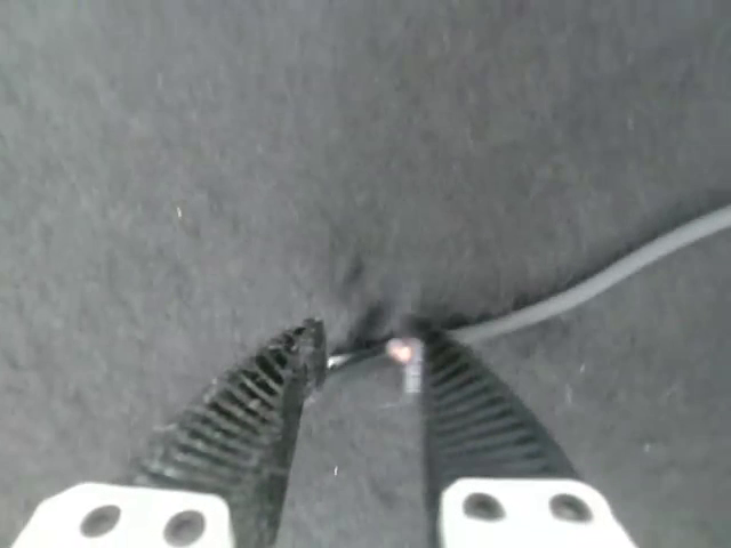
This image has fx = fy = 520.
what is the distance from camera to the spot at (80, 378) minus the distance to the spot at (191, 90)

around 3.8 centimeters

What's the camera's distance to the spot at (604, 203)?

around 12.7 centimeters

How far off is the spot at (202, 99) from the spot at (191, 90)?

around 0.3 centimeters

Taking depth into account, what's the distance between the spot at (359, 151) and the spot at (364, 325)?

around 4.9 centimeters

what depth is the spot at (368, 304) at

around 14.5 centimeters

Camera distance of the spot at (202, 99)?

around 12.8 centimeters

